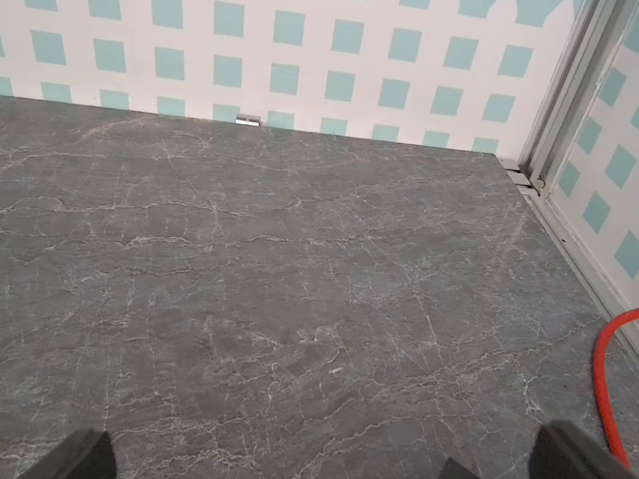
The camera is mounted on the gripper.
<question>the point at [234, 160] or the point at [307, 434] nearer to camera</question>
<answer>The point at [307, 434].</answer>
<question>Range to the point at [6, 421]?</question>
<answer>214 mm.</answer>
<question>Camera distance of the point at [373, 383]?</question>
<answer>256 mm.</answer>
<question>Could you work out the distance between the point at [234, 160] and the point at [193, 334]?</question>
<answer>191 mm.</answer>
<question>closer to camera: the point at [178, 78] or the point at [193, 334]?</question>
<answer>The point at [193, 334].</answer>
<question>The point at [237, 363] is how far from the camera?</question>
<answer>253 mm.</answer>
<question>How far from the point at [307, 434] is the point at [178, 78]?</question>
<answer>375 mm.</answer>
